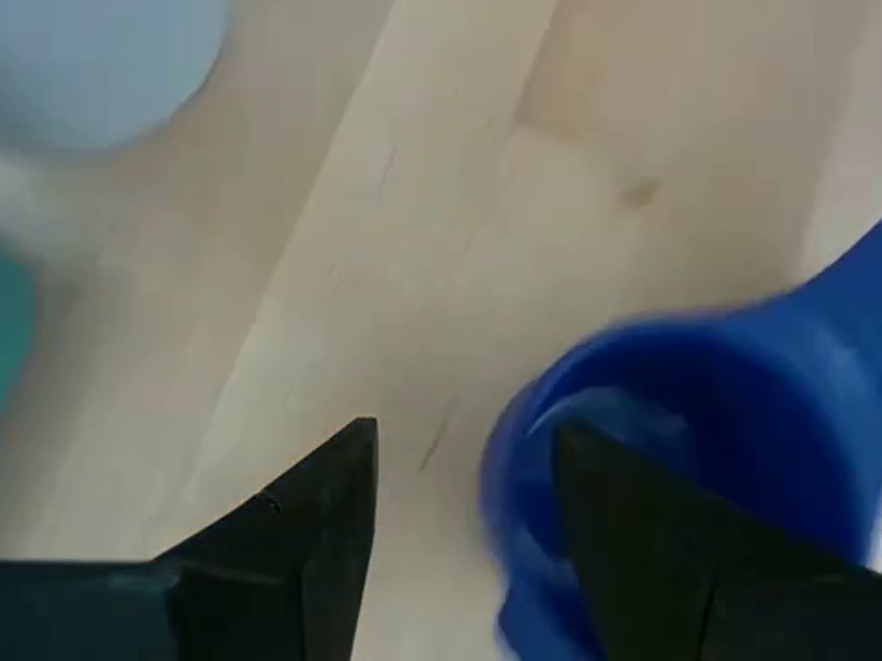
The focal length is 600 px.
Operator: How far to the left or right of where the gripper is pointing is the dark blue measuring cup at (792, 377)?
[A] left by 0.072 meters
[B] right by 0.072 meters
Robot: [B]
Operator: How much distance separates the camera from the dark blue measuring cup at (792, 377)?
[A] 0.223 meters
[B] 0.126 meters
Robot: [B]
